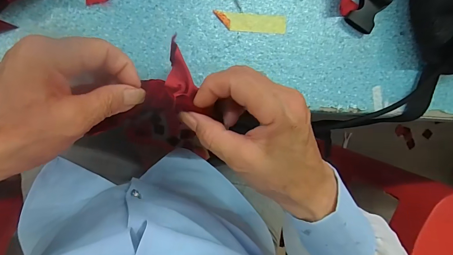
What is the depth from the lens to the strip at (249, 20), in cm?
27.8
